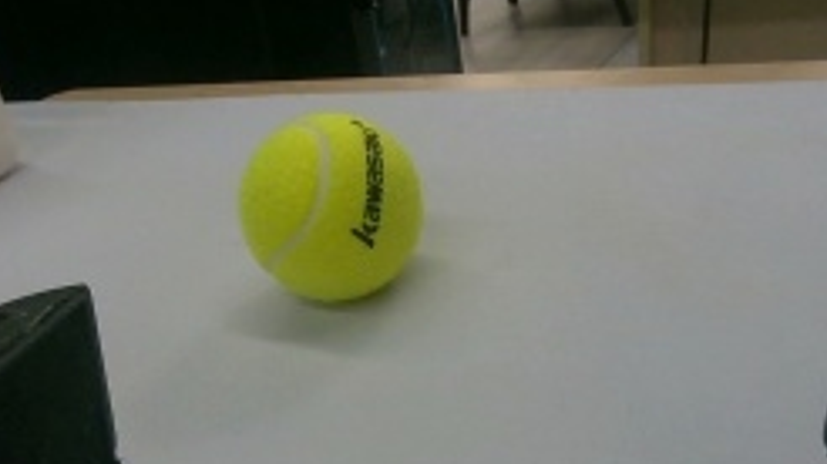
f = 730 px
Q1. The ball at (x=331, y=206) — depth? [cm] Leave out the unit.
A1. 23.6

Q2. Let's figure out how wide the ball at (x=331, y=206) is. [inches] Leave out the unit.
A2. 2.4

